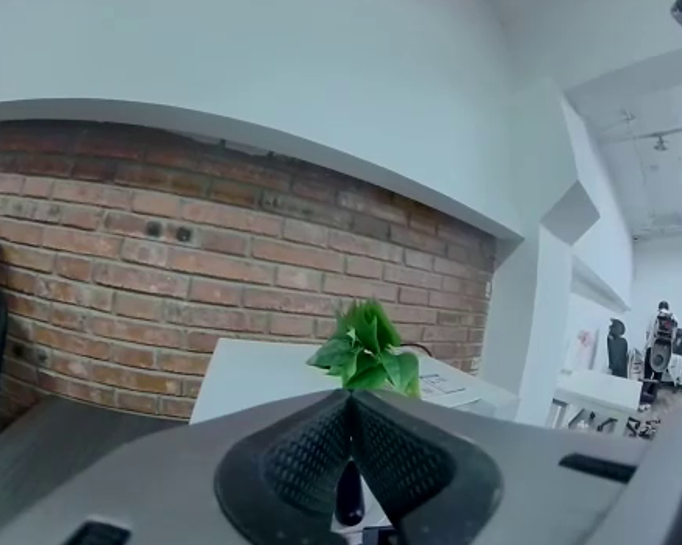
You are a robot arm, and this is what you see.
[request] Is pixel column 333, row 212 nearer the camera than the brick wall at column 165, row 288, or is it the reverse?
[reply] the brick wall at column 165, row 288
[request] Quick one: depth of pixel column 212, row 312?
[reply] 48.9 cm
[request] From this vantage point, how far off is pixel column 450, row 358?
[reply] 78.7 cm
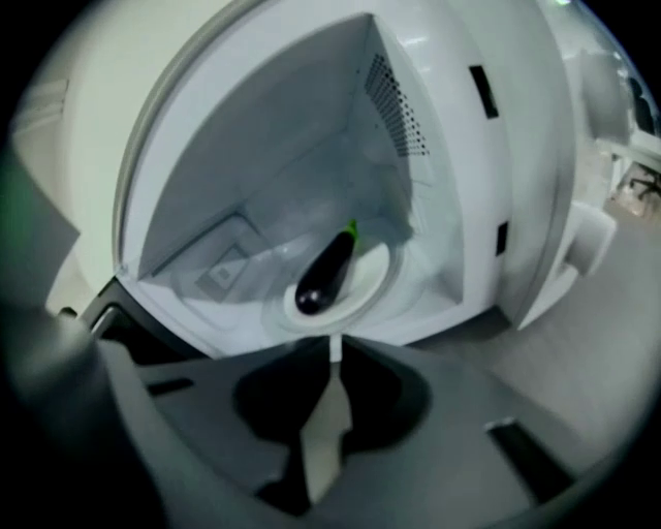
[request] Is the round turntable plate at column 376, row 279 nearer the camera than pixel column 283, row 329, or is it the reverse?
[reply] the round turntable plate at column 376, row 279
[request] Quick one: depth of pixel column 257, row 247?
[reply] 33.8 cm
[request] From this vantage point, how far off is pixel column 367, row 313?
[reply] 13.6 cm
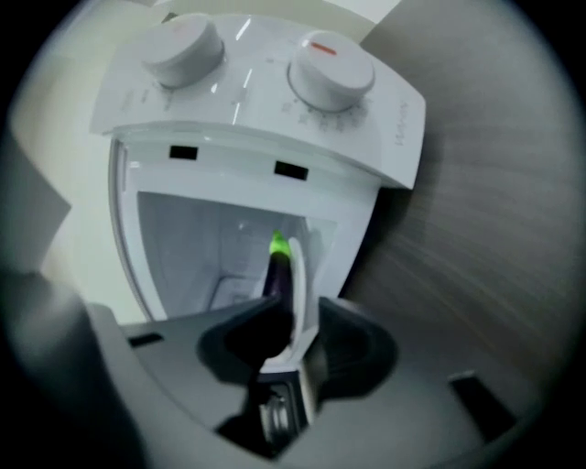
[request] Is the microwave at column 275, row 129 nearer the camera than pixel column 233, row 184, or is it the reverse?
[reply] the microwave at column 275, row 129
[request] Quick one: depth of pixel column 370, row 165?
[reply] 7.2 cm
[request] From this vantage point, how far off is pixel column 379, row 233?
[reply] 12.6 cm
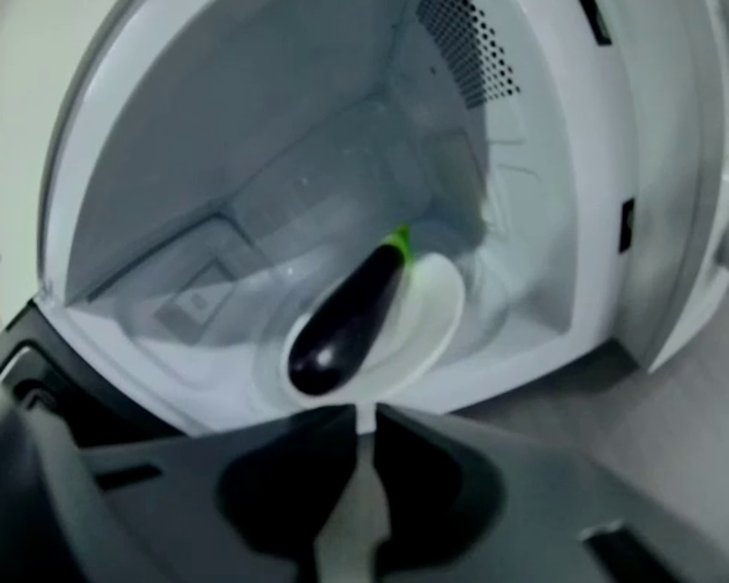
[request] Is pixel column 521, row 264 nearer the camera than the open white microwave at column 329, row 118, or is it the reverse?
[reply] pixel column 521, row 264
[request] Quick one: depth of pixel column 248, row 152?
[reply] 21.8 cm
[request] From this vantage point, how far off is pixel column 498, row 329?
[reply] 10.8 cm
